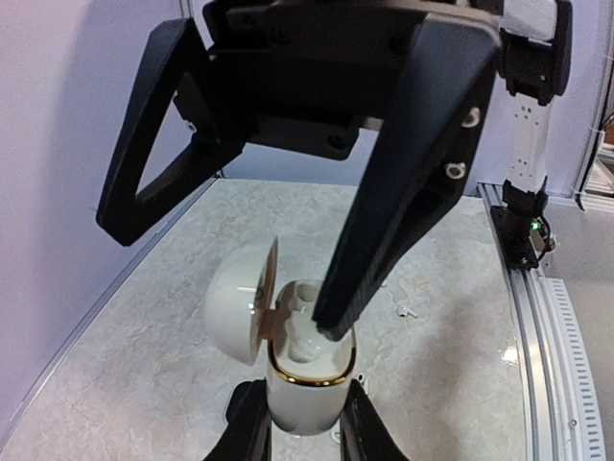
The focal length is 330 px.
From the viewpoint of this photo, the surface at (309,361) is 7.2 cm away.
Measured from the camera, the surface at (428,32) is 6.3 cm away.
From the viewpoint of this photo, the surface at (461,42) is 6.0 cm away.
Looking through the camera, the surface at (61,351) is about 44.1 cm away.
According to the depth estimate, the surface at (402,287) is 51.5 cm from the camera.
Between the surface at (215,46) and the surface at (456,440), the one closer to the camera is the surface at (215,46).
